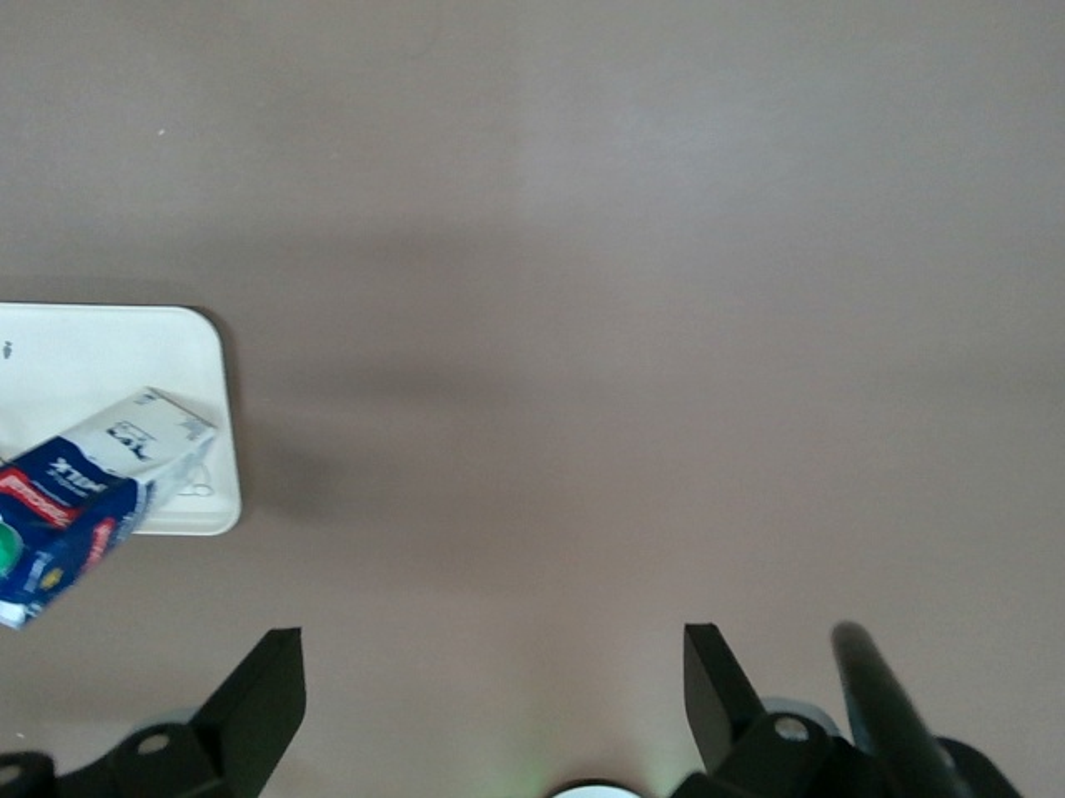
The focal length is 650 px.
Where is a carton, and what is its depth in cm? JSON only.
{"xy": [84, 489], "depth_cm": 44.7}
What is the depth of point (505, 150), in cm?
51.4
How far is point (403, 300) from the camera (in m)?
0.55
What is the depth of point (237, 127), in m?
0.51
